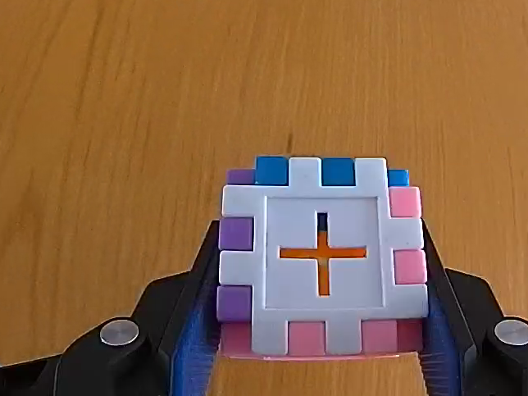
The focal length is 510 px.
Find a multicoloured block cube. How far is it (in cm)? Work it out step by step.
Position in the image: (324, 262)
Edges: (219, 256), (424, 259)
Span in pixels = √((424 − 219)² + (259 − 256)²) = 205 px
Real span ≈ 3.8 cm
Depth = focal length × real span ÷ span in pixels = 510 × 3.8 ÷ 205 = 9.5 cm
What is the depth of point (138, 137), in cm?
17.8
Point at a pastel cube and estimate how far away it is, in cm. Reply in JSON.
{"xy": [406, 199], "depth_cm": 9.8}
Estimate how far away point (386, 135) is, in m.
0.194
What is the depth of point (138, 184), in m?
0.171
